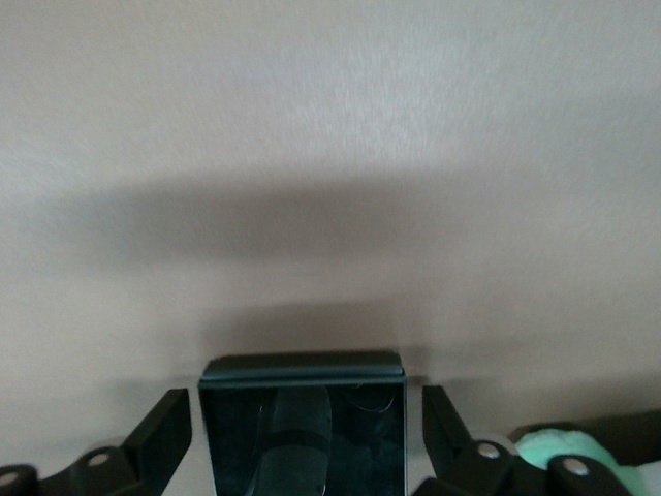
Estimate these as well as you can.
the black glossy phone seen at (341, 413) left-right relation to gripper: right
